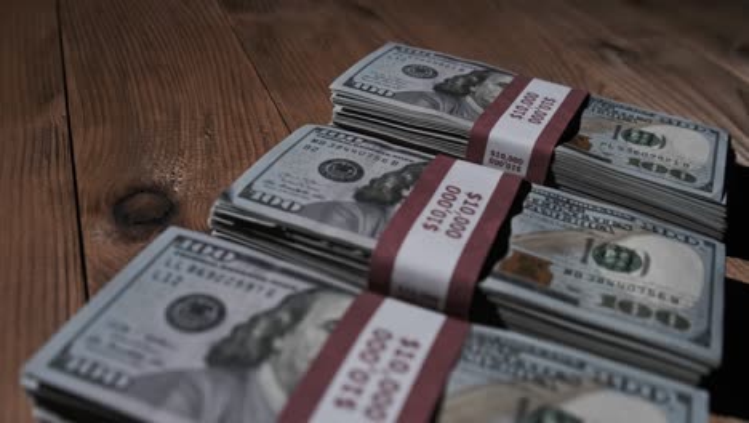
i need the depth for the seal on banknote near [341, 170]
0.400m
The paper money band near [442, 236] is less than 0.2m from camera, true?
nope
